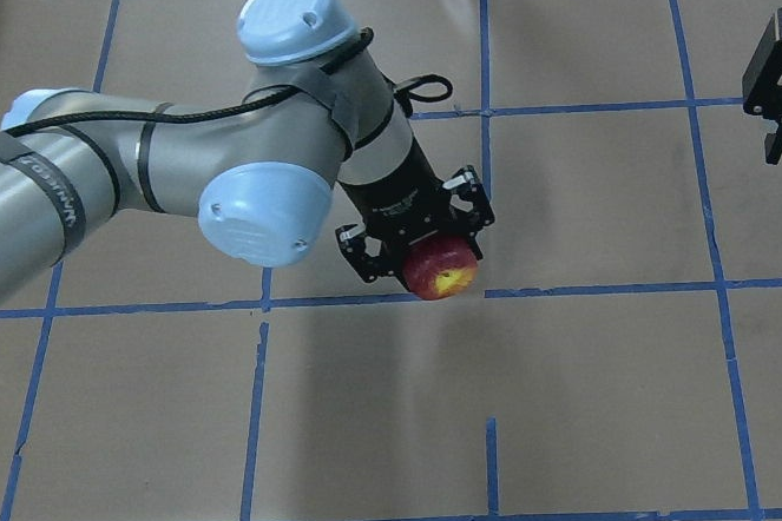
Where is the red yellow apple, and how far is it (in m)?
(440, 266), 0.773 m
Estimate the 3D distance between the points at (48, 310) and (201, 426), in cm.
23.2
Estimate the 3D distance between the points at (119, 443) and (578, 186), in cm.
56.1
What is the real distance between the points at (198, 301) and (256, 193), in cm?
43.3
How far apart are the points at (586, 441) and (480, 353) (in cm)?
14.2
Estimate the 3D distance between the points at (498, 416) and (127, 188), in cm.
42.8
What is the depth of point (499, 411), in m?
0.830
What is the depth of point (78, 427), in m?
0.844
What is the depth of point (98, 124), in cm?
52.7
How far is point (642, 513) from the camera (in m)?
0.782
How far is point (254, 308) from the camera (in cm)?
89.4
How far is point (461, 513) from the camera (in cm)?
79.1
